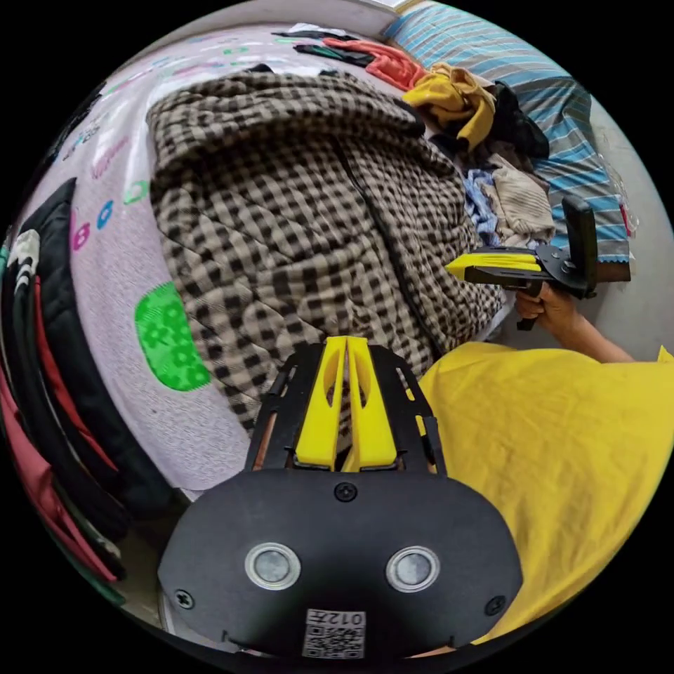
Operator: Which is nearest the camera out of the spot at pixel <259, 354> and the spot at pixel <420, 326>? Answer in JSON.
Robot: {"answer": "spot at pixel <259, 354>"}
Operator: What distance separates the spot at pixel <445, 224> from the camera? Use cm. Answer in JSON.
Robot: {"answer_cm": 26.2}
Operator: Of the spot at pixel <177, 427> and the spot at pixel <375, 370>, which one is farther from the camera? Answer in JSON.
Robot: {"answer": "spot at pixel <177, 427>"}
